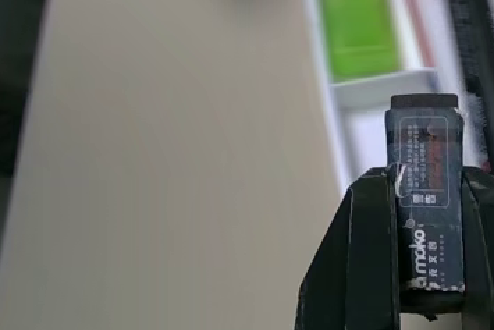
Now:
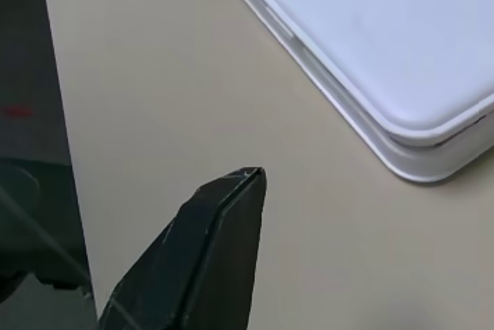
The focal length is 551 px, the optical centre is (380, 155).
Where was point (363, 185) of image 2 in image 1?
hidden
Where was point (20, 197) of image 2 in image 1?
[21, 32]
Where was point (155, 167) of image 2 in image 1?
[126, 122]
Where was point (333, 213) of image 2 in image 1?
[291, 264]
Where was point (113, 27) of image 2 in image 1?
out of view
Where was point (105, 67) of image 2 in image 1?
out of view
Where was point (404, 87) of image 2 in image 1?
hidden
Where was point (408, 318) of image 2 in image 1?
out of view
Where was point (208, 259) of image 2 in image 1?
on the gripper
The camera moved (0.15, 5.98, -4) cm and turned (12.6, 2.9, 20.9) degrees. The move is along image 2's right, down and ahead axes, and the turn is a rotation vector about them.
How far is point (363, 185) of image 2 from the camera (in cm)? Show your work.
In image 1: hidden, so can't triangulate
Depth ≈ 20.8 cm
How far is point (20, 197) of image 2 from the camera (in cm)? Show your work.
In image 1: (21, 32)
Lens distortion: small
With the camera's turn undone = (21, 32) rotated by (-12.6, -2.9, -20.9) degrees = (-19, 296)
Parallax in y = 296 − 197 = 99 px
Pixels from centre = 296 − 155 = 141 px
Depth = (focal length × move down − pixels from centre × move ahead) ÷ parallax = (551 × 5.98 − 141 × (-4)) ÷ 99 = (3294.98 − (-564)) ÷ 99 = 3858.98 ÷ 99 = 39.0 cm
